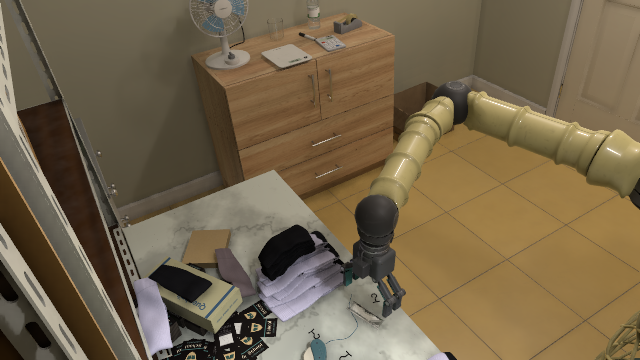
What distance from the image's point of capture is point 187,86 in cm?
244.8

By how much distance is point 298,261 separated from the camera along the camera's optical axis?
4.001ft

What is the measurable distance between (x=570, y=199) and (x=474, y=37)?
138.2cm

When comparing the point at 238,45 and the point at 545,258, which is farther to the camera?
the point at 238,45

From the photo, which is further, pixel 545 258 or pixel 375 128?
pixel 375 128

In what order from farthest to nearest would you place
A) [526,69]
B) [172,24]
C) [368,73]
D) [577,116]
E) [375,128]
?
[526,69] → [577,116] → [375,128] → [368,73] → [172,24]

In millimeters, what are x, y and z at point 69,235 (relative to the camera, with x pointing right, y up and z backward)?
(-169, -37, -325)

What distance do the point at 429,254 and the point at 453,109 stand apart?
1196 mm

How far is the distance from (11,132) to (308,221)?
3.838 ft

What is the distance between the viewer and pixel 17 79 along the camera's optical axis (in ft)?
6.72

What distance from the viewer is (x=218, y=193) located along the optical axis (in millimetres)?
1568

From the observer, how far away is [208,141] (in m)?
2.67

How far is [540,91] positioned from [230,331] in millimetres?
2659

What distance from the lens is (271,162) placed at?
7.788 feet

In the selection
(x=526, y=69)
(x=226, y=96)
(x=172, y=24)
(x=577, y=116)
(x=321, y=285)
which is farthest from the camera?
(x=526, y=69)

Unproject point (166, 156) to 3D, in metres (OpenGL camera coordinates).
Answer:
(-0.821, 0.126, -2.583)

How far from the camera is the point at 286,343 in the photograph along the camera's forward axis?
1.10m

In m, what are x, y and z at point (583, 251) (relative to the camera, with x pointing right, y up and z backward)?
(1.212, -0.329, -2.221)

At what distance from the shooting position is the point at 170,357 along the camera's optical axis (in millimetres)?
1092

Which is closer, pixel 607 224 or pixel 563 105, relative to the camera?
pixel 607 224

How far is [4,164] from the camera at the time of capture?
25.9 centimetres

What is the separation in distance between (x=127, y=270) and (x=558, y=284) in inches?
68.73

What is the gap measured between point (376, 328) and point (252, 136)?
4.366ft
